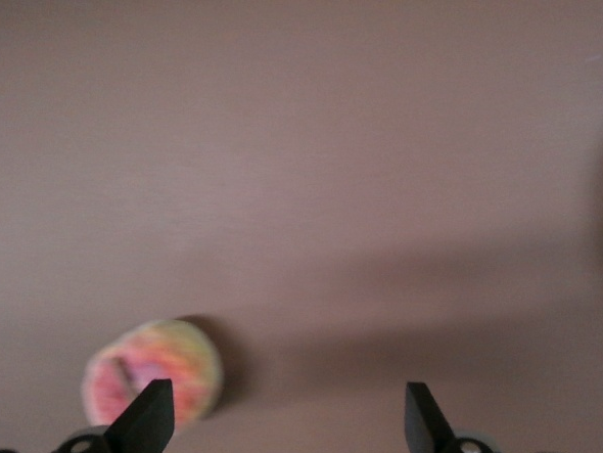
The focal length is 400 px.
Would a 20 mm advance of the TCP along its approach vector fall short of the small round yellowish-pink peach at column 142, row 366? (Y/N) Y.
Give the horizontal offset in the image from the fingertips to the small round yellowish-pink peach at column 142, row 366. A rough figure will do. Roughly 9 cm left for the small round yellowish-pink peach at column 142, row 366.
